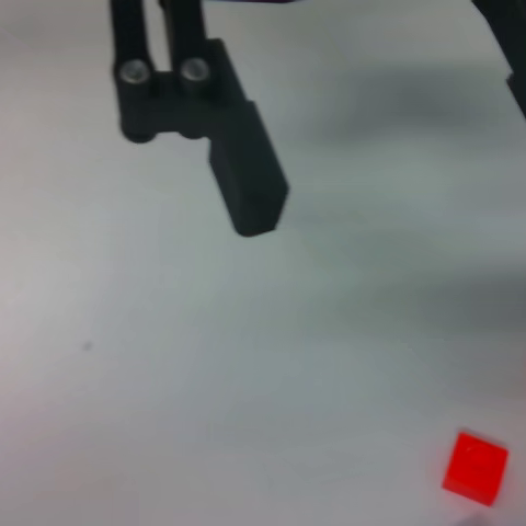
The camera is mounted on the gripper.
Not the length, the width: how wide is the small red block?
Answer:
approximately 1.6 centimetres
